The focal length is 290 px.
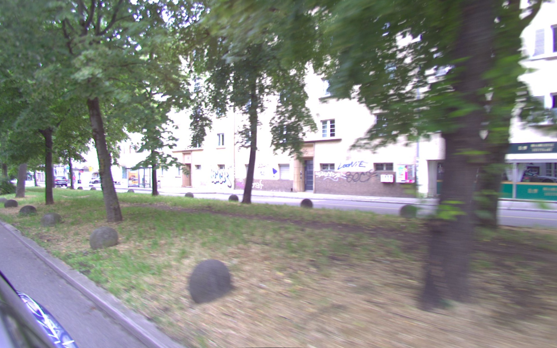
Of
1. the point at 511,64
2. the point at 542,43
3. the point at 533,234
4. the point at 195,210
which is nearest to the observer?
the point at 542,43

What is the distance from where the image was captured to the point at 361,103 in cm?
508

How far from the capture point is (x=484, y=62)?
2317mm

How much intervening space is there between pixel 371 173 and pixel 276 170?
7970mm

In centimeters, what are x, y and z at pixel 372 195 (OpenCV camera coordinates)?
(623, 137, 1836)

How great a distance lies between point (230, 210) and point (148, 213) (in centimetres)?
244

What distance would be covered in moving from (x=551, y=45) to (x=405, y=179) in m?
16.0

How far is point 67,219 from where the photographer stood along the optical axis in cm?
885

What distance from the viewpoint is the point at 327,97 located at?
3.26 metres

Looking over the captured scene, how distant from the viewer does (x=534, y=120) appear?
7.69ft

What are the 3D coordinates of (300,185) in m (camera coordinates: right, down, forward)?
(2.06, 0.97, 22.68)

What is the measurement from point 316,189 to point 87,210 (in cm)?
1450

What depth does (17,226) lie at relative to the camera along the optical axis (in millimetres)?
7995

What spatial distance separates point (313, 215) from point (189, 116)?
671cm

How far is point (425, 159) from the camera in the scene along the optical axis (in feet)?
53.6

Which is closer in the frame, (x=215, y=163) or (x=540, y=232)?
(x=540, y=232)

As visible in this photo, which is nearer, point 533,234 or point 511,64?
point 511,64

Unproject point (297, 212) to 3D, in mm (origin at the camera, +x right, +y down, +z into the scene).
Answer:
(656, 1092, 8183)

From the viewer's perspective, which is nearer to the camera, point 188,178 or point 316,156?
point 316,156

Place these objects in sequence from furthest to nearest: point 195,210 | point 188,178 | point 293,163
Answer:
point 188,178 → point 293,163 → point 195,210

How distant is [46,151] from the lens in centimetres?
1249

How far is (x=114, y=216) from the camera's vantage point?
7.65 m

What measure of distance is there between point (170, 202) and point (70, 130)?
21.4 ft
